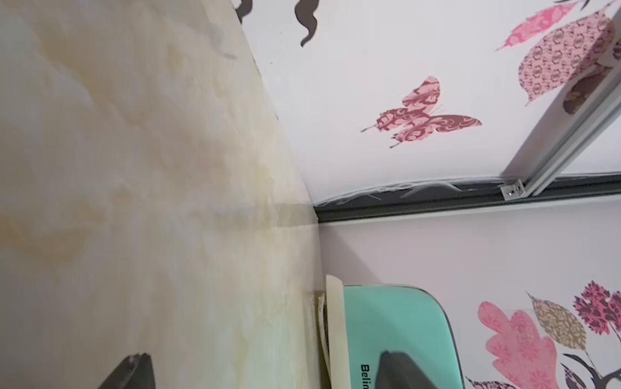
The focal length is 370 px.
I'm trying to tell which is farther from the camera, the point at (x=132, y=94) or the point at (x=345, y=354). point at (x=345, y=354)
What is the distance between the camera and the point at (x=532, y=105)? Use centimeters. Just the number. 59.8
In terms of distance to the camera, which is greater: the point at (x=208, y=202) or the point at (x=588, y=210)? point at (x=588, y=210)
Determine whether the point at (x=415, y=269) or the point at (x=27, y=370) is closer to the camera. point at (x=27, y=370)
Not the pixel distance, the real one: how far is the point at (x=132, y=94) from the point at (x=208, y=202)? Use centimeters. Just the number. 8.1
How far apart are the point at (x=345, y=354) and the point at (x=415, y=269) in real space, point to point? Use centimeters. Just the number. 32.0
I want to know how far the point at (x=588, y=210) is from the point at (x=27, y=370). Use centimeters. Just the number. 97.8
